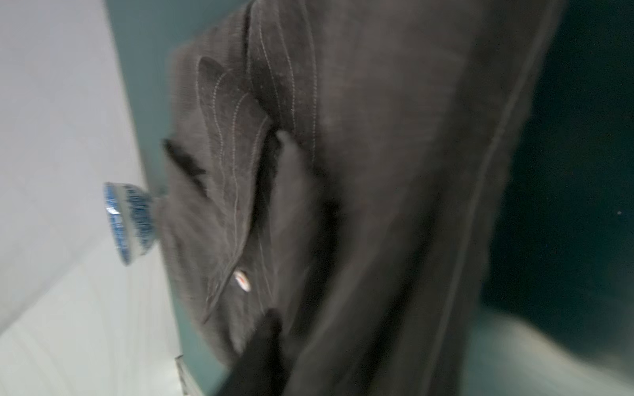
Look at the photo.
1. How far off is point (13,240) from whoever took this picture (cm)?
41.1
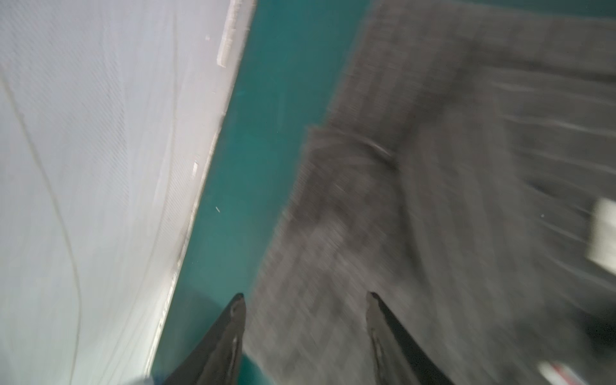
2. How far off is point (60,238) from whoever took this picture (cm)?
15.4
